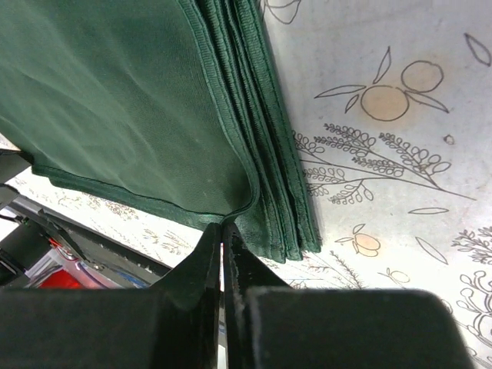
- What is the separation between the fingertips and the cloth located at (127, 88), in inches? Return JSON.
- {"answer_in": 2.8}
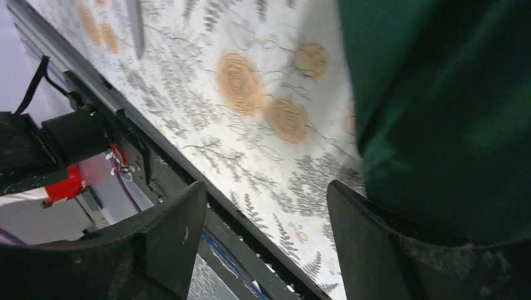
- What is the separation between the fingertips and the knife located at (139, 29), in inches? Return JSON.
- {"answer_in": 6.7}
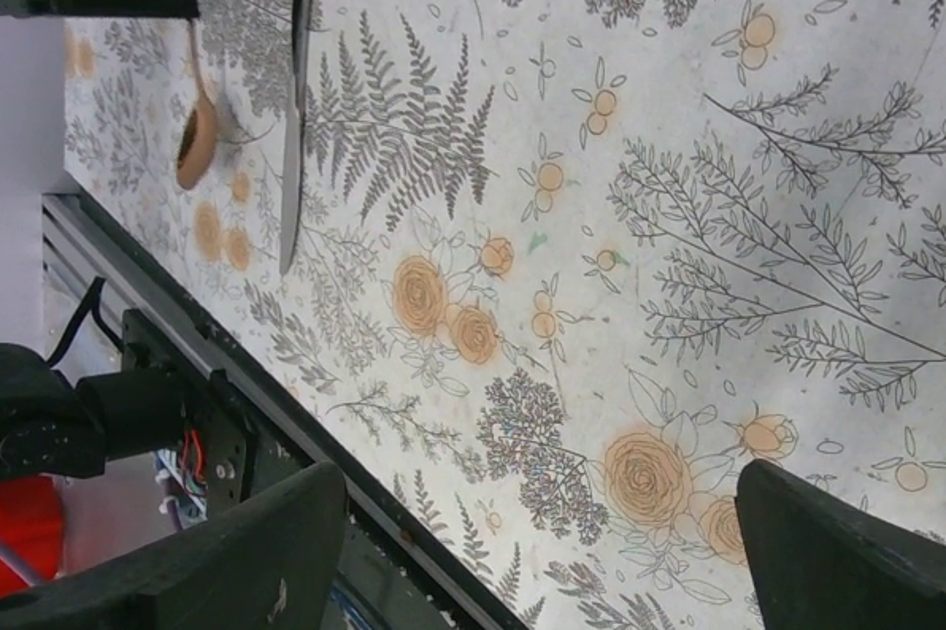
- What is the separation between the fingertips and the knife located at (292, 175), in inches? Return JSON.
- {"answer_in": 12.4}
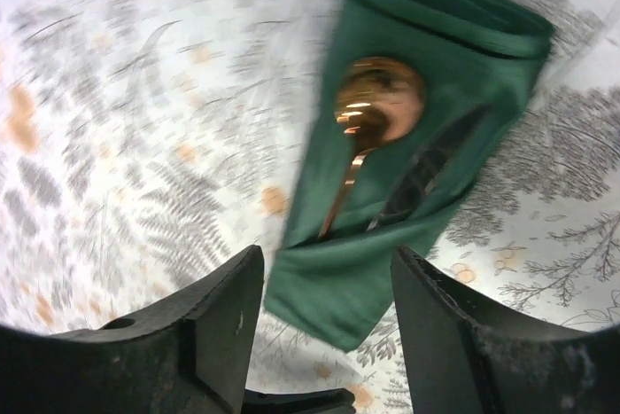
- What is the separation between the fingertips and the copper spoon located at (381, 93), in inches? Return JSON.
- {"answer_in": 3.1}
